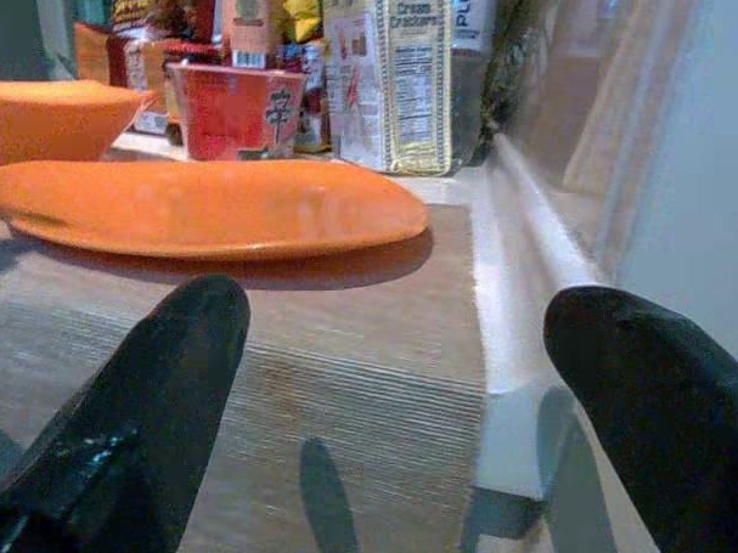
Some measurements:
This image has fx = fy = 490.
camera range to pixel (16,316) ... 6 in
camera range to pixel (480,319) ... 7 in
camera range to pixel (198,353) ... 3 in
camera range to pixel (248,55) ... 18 in
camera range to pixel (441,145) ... 18 in
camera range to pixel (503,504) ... 6 in
